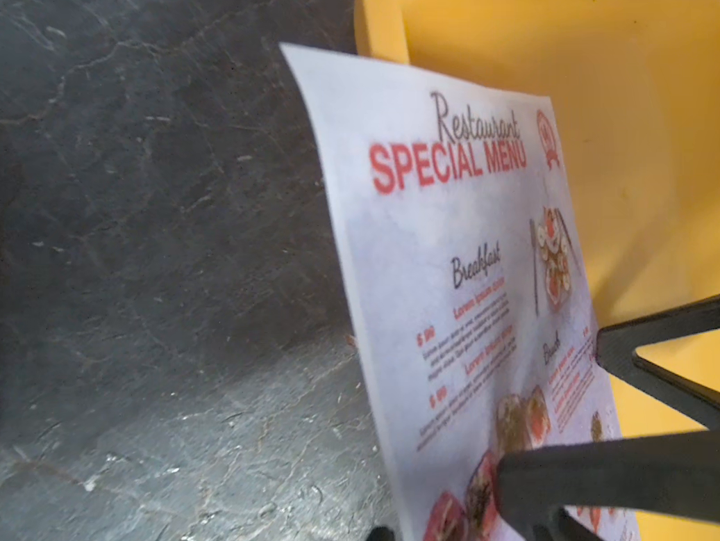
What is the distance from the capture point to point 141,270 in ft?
0.521

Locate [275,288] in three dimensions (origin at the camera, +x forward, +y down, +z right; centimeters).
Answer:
(16.6, 0.6, -2.6)

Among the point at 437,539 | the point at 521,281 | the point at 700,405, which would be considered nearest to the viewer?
the point at 437,539

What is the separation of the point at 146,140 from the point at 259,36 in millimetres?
47

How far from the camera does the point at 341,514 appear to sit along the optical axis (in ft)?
0.560

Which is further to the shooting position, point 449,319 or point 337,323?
point 337,323

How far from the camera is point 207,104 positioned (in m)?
0.162

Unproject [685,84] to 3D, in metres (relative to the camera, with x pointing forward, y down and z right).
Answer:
(0.198, -0.083, 0.154)

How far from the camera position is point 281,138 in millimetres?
167

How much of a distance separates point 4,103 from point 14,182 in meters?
0.020

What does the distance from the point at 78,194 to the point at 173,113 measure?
35mm

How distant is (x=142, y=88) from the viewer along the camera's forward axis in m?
0.159

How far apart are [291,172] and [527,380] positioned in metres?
0.101

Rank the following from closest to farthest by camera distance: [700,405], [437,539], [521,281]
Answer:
[437,539] < [521,281] < [700,405]

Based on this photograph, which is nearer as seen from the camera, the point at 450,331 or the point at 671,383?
the point at 450,331

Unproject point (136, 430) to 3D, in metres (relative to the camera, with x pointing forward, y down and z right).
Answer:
(0.158, 0.046, -0.066)

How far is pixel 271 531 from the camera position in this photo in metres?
0.166

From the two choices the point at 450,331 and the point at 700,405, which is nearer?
the point at 450,331

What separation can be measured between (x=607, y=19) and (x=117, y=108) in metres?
0.188

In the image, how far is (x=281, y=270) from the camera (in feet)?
0.546

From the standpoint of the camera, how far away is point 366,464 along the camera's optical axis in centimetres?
17.2

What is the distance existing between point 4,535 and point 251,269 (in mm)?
96

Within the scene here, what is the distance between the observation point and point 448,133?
0.106m
